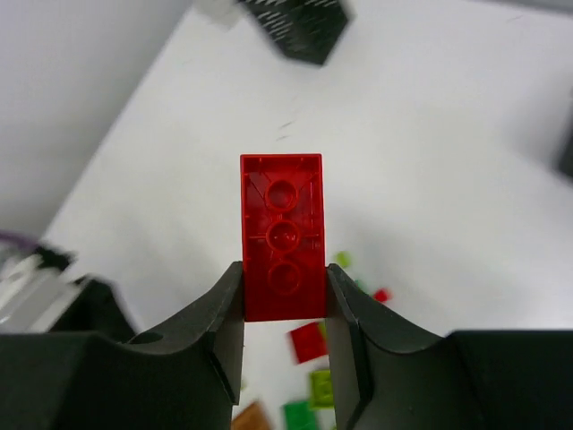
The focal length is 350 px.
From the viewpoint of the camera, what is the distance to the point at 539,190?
0.961 feet

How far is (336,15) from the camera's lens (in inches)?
16.49

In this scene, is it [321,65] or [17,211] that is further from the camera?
[17,211]

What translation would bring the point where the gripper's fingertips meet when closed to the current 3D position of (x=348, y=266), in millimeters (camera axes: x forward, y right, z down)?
(204, 59, 26)

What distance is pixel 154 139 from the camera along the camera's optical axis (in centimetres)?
57.6

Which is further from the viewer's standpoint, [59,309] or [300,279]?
[59,309]

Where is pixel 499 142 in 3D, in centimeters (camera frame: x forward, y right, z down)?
(31.8, 18.8, -7.0)

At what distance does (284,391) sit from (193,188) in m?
0.29

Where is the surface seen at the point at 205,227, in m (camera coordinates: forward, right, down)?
(0.468, -0.116, 0.010)

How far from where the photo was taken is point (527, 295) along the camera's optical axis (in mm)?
278

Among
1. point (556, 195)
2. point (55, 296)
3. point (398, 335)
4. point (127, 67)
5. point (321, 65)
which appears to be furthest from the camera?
point (127, 67)

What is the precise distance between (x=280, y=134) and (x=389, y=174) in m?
0.16

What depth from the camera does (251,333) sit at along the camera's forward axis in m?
0.39

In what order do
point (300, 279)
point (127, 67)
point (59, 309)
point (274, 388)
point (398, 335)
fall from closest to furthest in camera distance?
point (398, 335) → point (300, 279) → point (59, 309) → point (274, 388) → point (127, 67)

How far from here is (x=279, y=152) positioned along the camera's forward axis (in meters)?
0.44

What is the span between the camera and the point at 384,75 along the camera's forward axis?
396 mm

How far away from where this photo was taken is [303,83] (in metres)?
0.45

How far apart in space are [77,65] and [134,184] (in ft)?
0.87

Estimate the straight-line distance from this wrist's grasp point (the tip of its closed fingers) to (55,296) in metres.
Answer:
0.16

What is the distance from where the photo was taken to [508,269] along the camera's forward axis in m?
0.29

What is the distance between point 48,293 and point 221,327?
18.3cm

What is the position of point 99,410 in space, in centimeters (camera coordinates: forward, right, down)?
(3.8, -2.1, 2.1)

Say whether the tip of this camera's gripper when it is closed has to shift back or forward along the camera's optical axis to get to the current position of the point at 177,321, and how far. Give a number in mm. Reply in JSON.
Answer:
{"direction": "back", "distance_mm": 63}

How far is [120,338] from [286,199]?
232 millimetres

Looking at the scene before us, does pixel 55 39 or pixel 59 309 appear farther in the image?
pixel 55 39

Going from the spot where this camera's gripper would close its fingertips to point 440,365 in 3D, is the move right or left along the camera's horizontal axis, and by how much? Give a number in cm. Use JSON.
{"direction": "right", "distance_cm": 2.0}

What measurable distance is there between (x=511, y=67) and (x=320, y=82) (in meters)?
0.20
